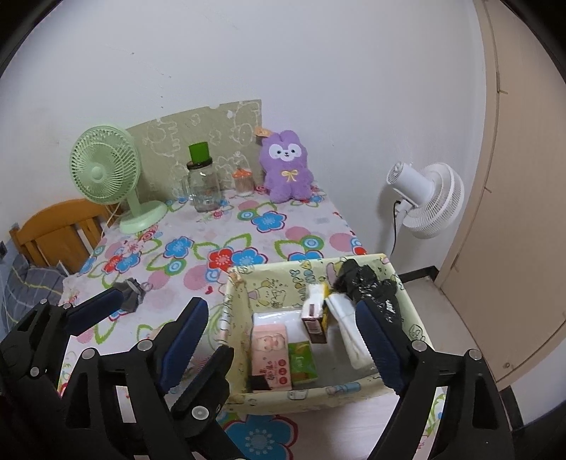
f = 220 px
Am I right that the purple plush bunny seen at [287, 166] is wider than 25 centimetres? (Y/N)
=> N
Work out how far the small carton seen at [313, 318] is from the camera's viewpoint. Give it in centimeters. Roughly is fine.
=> 21 centimetres
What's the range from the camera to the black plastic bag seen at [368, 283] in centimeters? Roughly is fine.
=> 21 centimetres
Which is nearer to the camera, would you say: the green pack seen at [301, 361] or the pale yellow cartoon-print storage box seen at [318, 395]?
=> the pale yellow cartoon-print storage box
